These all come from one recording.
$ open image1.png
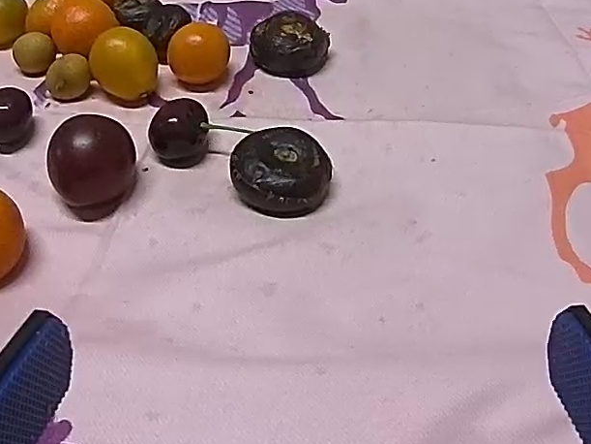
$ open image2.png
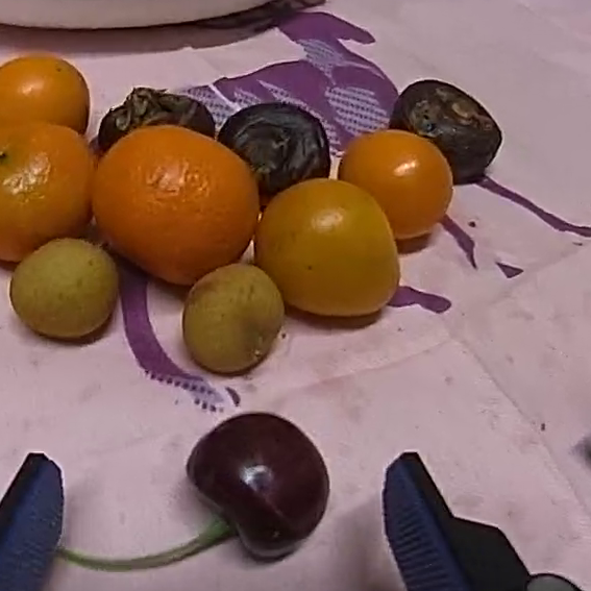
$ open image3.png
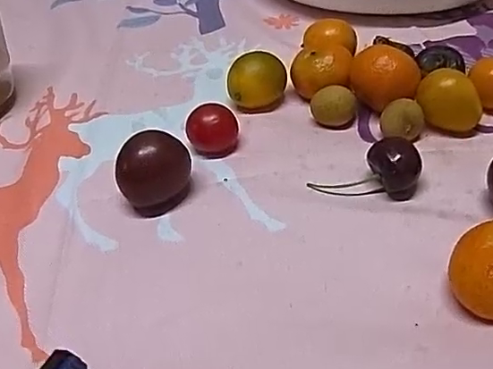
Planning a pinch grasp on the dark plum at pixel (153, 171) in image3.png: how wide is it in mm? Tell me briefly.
Looks like 42mm.
